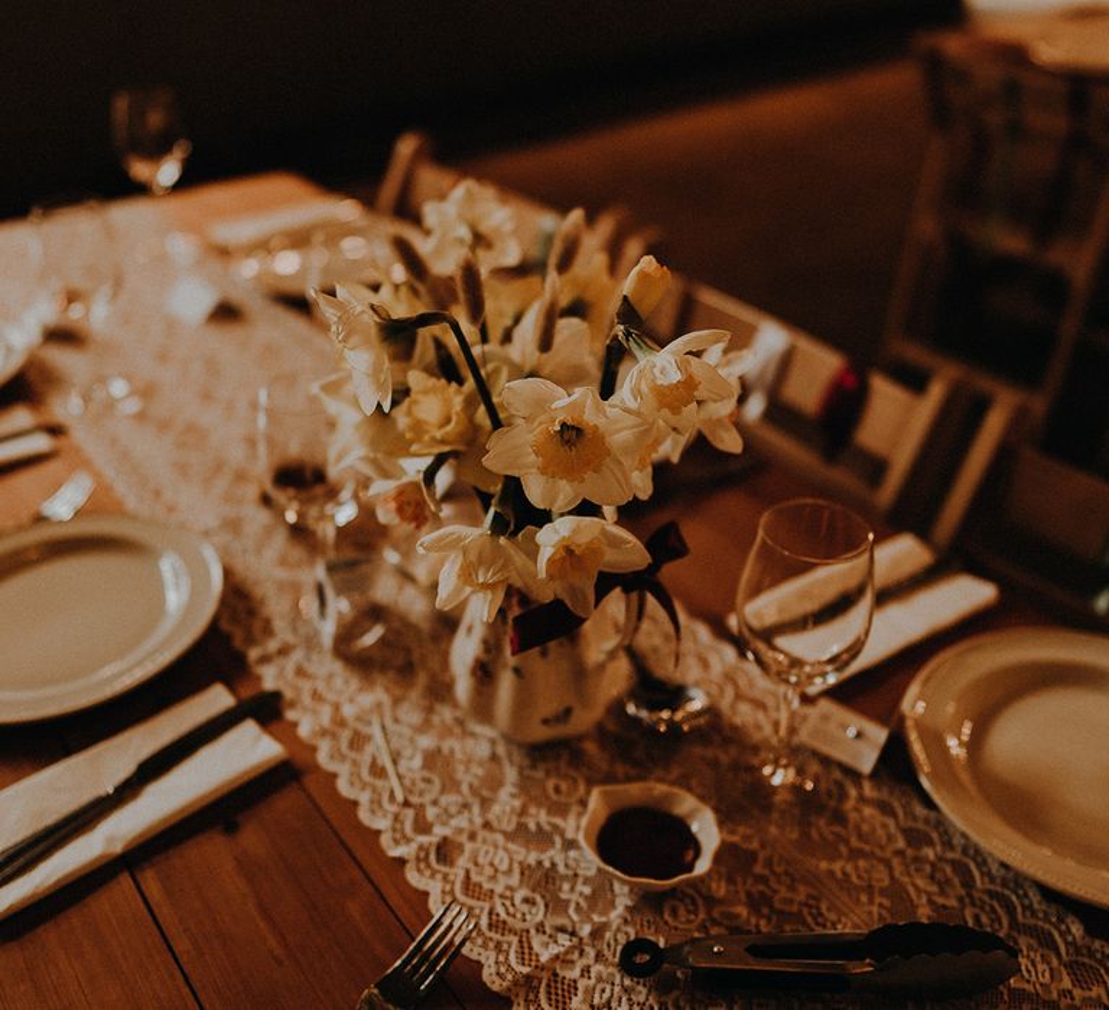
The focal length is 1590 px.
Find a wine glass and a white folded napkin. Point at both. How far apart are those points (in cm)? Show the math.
Wine glass: at (805, 608), depth: about 95.7 cm
White folded napkin: at (916, 602), depth: about 113.6 cm
Difference across the image: about 10.8 cm
Depth difference = 113.6 - 95.7 = 17.9 cm
Straight-line distance = sqrt(difference across the image^2 + depth difference^2) = sqrt(10.8^2 + 17.9^2) = 20.9 cm
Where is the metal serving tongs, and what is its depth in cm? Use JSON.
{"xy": [839, 960], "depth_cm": 88.3}
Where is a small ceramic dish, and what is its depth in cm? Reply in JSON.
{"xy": [651, 802], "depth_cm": 95.9}
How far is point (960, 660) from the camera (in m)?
1.054
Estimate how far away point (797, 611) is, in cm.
95.8
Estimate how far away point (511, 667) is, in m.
0.982
